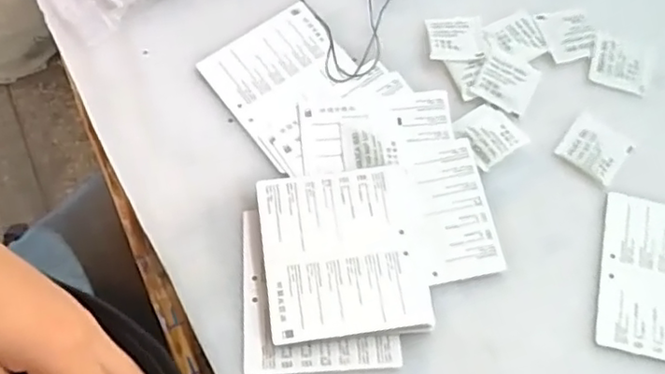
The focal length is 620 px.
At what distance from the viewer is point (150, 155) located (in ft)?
1.32

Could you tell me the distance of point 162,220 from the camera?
38.5 cm

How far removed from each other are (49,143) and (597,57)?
1.08 m

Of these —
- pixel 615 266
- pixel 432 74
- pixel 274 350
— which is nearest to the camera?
pixel 274 350

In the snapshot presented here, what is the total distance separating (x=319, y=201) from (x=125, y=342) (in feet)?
0.47

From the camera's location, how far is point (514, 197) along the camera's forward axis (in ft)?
1.31

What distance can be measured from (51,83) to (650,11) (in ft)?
3.85

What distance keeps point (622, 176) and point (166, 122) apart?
0.31 metres

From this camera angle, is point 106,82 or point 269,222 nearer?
point 269,222

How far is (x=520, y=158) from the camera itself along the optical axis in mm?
411

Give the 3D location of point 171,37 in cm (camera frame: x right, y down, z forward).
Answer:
(-11.4, -10.5, 43.4)

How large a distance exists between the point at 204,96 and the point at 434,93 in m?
0.16

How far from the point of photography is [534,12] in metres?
0.46

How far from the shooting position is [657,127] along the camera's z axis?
42.7cm

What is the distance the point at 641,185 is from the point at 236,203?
267 millimetres

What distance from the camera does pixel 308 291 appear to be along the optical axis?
1.182 feet

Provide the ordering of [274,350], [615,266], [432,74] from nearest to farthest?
[274,350] → [615,266] → [432,74]

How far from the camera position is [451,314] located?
0.37 meters

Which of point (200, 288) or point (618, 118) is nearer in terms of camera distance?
point (200, 288)

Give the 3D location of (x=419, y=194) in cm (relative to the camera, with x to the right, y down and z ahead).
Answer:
(5.6, 0.4, 39.4)

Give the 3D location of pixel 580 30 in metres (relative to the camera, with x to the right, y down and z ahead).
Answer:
(0.182, -0.115, 0.451)

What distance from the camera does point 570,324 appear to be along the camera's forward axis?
1.223ft

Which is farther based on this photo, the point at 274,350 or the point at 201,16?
the point at 201,16
